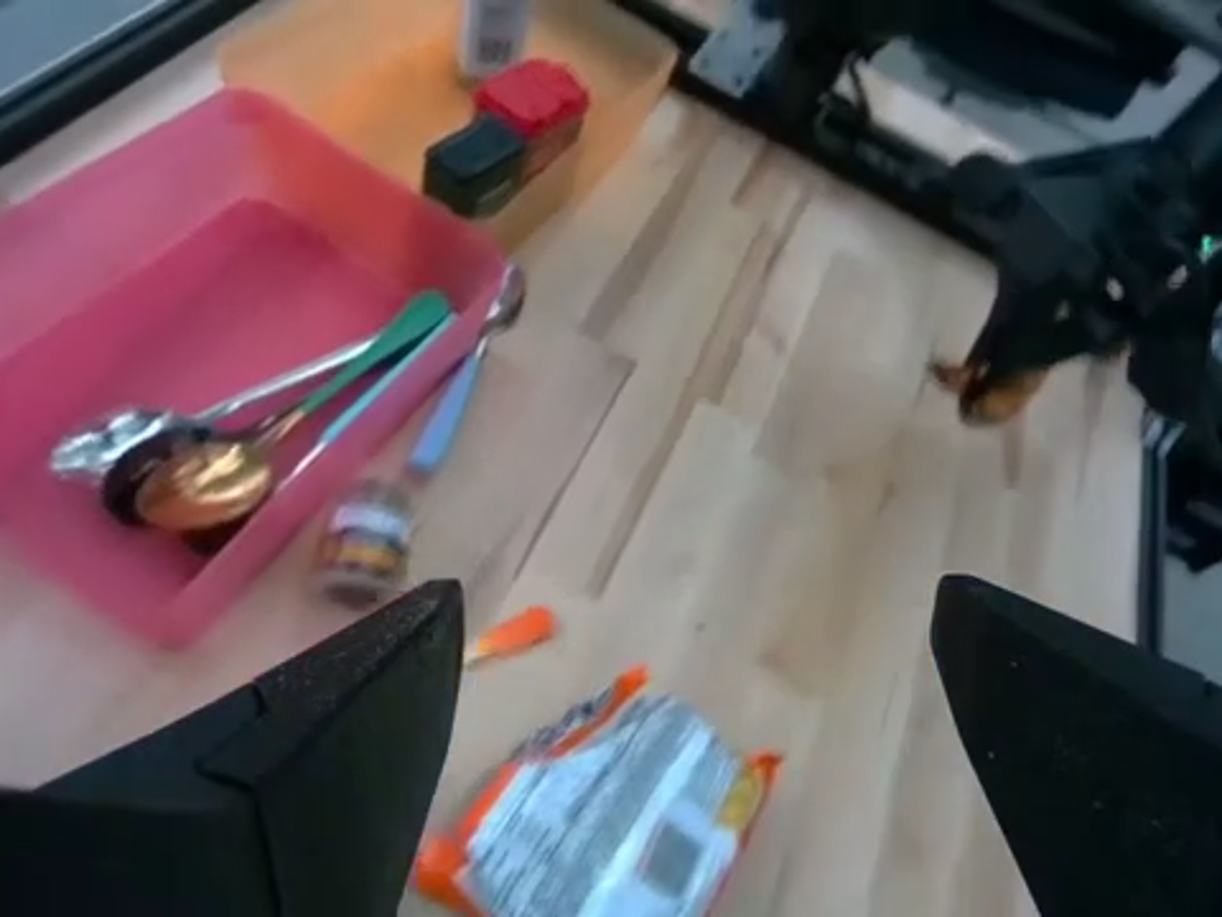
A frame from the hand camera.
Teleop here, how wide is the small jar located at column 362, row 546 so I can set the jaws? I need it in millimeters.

37 millimeters

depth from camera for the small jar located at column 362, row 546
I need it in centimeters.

36.5 centimeters

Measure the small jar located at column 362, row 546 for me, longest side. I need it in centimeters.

5.7 centimeters

